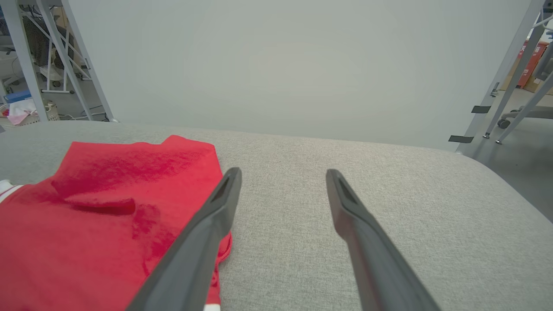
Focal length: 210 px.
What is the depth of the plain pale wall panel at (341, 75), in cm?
62.2
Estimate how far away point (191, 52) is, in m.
0.60
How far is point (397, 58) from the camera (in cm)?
52.7
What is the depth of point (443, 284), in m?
0.19
